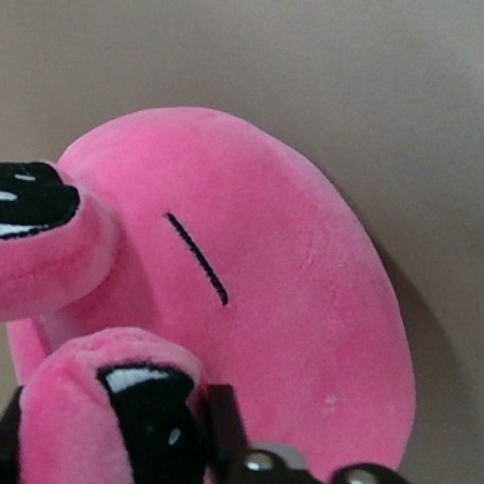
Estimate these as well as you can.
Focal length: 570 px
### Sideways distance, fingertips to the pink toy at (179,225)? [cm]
right 1.6 cm

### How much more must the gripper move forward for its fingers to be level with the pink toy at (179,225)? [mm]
14 mm

